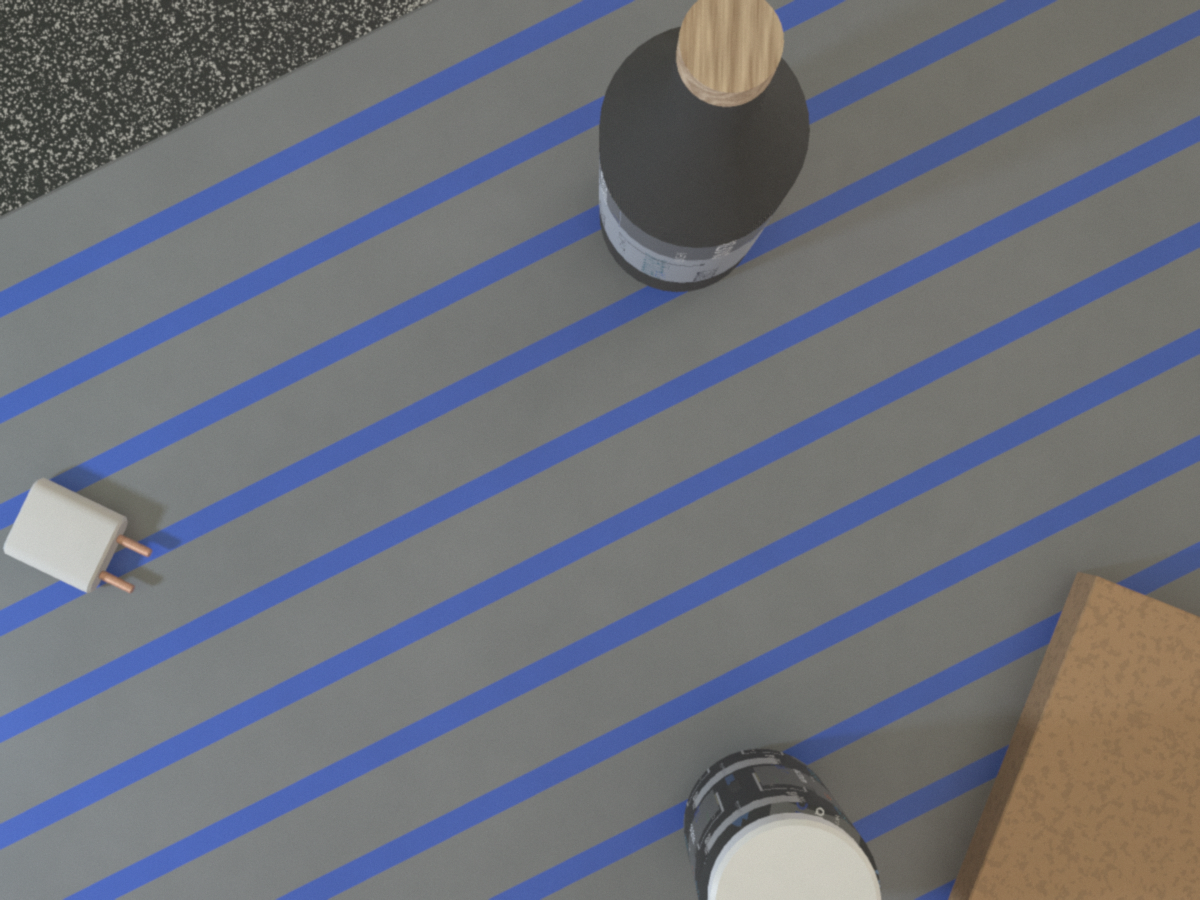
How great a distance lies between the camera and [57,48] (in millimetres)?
1469

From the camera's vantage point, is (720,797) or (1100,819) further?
(1100,819)

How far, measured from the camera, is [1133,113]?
0.747 meters

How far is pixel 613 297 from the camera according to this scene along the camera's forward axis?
74.6 centimetres

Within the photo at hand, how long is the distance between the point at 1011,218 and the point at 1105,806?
0.279m

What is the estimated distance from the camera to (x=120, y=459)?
2.444ft

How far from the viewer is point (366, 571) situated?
744 millimetres

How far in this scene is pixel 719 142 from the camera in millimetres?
509

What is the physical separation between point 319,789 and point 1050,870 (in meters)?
0.343

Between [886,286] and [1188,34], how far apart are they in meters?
0.189

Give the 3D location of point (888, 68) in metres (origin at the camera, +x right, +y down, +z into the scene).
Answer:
(0.139, -0.183, 0.747)

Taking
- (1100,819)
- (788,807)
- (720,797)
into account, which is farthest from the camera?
(1100,819)

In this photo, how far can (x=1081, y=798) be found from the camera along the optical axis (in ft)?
2.340

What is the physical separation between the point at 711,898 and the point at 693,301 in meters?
0.284

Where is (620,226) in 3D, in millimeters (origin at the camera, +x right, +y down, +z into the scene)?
(8, -91, 632)

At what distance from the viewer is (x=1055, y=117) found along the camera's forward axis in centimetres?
74.7

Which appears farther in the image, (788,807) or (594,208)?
(594,208)
